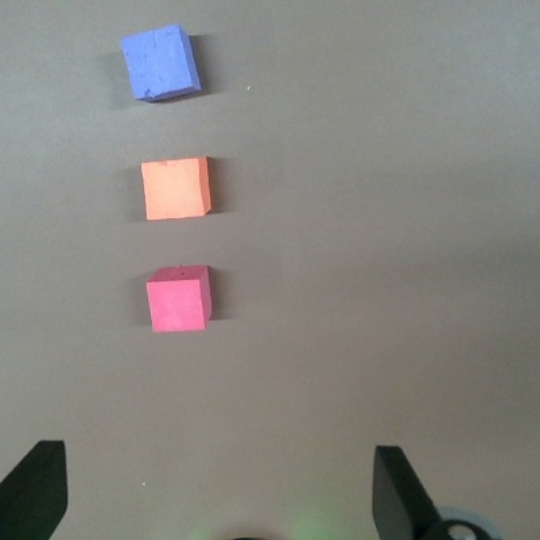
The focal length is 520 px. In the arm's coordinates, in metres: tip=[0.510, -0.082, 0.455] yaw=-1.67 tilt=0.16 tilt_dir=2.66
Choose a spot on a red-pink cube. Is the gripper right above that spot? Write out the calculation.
Red-pink cube: pixel (178, 299)
Spot straight below the gripper: (267, 239)
Error right in the image ≈ -0.098 m
Error up in the image ≈ -0.057 m
Image right, in the arm's axes = (cos(yaw), sin(yaw)) = (cos(-1.67), sin(-1.67)) = (-0.099, -0.995)
Image up, in the arm's axes = (-sin(yaw), cos(yaw)) = (0.995, -0.099)
Move = error right × image right + error up × image up = -0.098 × (-0.099, -0.995) + (-0.057) × (0.995, -0.099) = (-0.047, 0.103) m
Target = tip + move = (0.510, -0.082) + (-0.047, 0.103) = (0.463, 0.021) m
Distance to move = √((-0.047)² + 0.103²) = 0.113 m
Lined up (within 0.02 m)? 0.113 ≥ 0.02, so no
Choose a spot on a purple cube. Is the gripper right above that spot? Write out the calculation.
Purple cube: pixel (162, 62)
Spot straight below the gripper: (267, 239)
Error right in the image ≈ -0.099 m
Error up in the image ≈ 0.188 m
Image right, in the arm's axes = (cos(yaw), sin(yaw)) = (cos(-1.67), sin(-1.67)) = (-0.099, -0.995)
Image up, in the arm's axes = (-sin(yaw), cos(yaw)) = (0.995, -0.099)
Move = error right × image right + error up × image up = -0.099 × (-0.099, -0.995) + 0.188 × (0.995, -0.099) = (0.197, 0.080) m
Target = tip + move = (0.510, -0.082) + (0.197, 0.080) = (0.707, -0.002) m
Distance to move = √(0.197² + 0.080²) = 0.213 m
Lined up (within 0.02 m)? 0.213 ≥ 0.02, so no
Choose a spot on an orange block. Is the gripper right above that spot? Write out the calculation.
Orange block: pixel (175, 187)
Spot straight below the gripper: (267, 239)
Error right in the image ≈ -0.093 m
Error up in the image ≈ 0.066 m
Image right, in the arm's axes = (cos(yaw), sin(yaw)) = (cos(-1.67), sin(-1.67)) = (-0.099, -0.995)
Image up, in the arm's axes = (-sin(yaw), cos(yaw)) = (0.995, -0.099)
Move = error right × image right + error up × image up = -0.093 × (-0.099, -0.995) + 0.066 × (0.995, -0.099) = (0.075, 0.086) m
Target = tip + move = (0.510, -0.082) + (0.075, 0.086) = (0.585, 0.004) m
Distance to move = √(0.075² + 0.086²) = 0.114 m
Lined up (within 0.02 m)? 0.114 ≥ 0.02, so no
